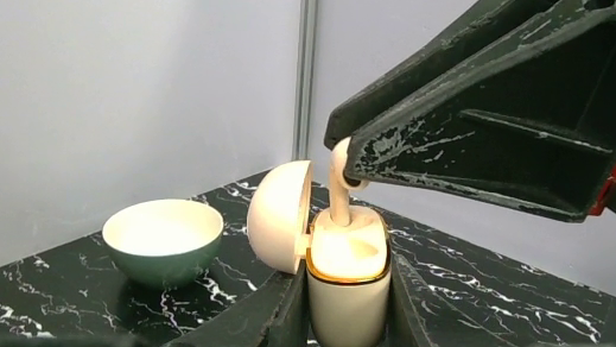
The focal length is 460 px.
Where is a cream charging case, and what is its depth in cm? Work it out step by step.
Position in the image: (347, 256)
Endpoints: (272, 170), (384, 328)
Size in pixels = sqrt((384 - 272)**2 + (328 - 170)**2) = 194 px
True size ~ 5.2 cm
Depth = focal length * true size / size in pixels = 460 * 5.2 / 194 = 12.3 cm
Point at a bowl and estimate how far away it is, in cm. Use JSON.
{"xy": [163, 243], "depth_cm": 66.4}
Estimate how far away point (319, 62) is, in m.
0.976
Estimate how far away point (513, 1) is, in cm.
14.6
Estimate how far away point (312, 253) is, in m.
0.121
